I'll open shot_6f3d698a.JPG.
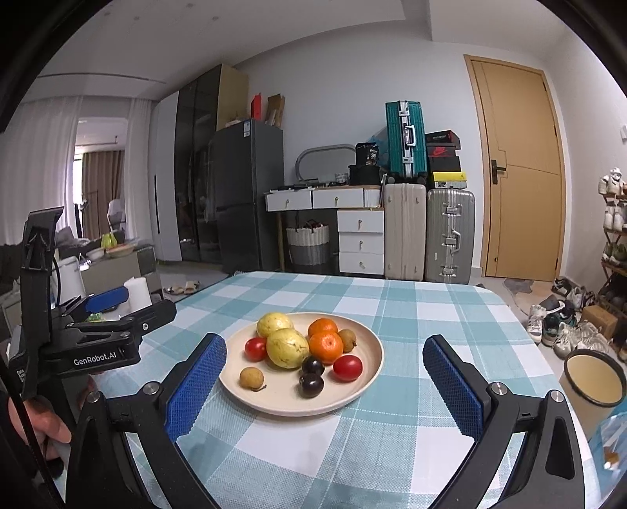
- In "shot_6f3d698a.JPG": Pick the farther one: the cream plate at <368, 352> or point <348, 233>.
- Point <348, 233>
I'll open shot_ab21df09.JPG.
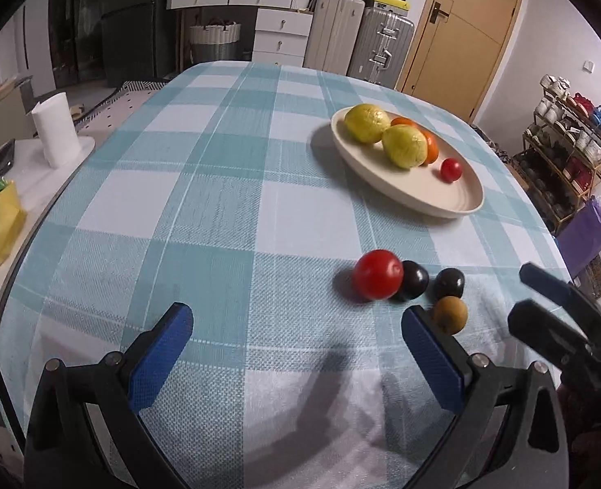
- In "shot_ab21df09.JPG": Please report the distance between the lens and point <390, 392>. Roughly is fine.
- Approximately 14 centimetres
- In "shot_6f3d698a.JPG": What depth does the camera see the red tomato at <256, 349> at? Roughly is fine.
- Approximately 29 centimetres
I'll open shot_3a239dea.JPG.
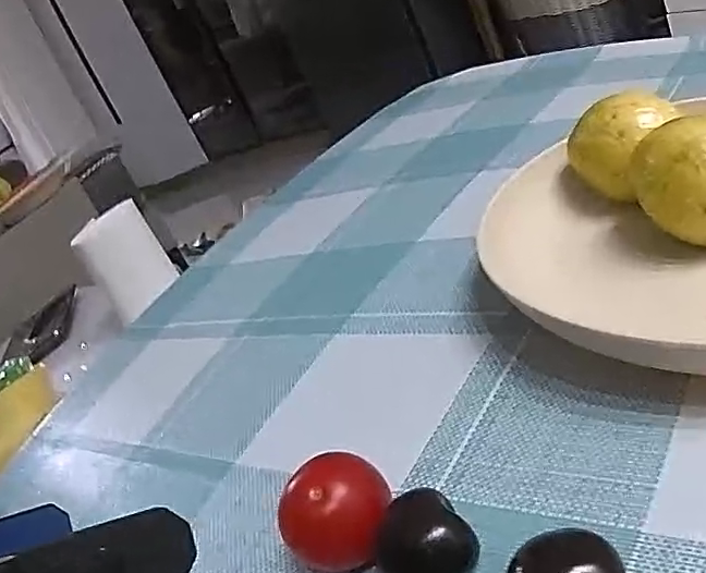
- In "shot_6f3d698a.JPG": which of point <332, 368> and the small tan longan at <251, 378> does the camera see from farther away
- Point <332, 368>
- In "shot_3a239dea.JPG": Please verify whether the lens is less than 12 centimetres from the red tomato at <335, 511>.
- No
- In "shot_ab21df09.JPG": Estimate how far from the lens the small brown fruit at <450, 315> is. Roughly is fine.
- Approximately 16 centimetres
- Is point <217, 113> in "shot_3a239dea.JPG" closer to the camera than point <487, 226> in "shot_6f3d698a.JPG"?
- No
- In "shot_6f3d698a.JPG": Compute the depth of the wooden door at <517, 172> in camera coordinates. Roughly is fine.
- Approximately 197 centimetres
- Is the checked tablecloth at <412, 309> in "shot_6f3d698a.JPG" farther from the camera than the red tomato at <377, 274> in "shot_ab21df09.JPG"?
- Yes
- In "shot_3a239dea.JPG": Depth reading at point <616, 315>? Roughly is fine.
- Approximately 22 centimetres
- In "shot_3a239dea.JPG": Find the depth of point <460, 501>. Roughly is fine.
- Approximately 18 centimetres
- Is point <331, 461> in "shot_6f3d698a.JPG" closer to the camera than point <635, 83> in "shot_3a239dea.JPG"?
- Yes
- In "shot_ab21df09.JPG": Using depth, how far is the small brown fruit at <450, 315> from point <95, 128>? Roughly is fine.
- Approximately 186 centimetres
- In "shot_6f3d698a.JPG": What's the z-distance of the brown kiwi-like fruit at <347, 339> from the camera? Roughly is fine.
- Approximately 31 centimetres
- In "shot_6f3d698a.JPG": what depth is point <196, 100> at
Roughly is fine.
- Approximately 222 centimetres
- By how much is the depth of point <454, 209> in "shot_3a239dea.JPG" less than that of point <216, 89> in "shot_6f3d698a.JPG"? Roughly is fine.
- 171 centimetres
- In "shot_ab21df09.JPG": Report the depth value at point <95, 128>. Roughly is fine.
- Approximately 107 centimetres
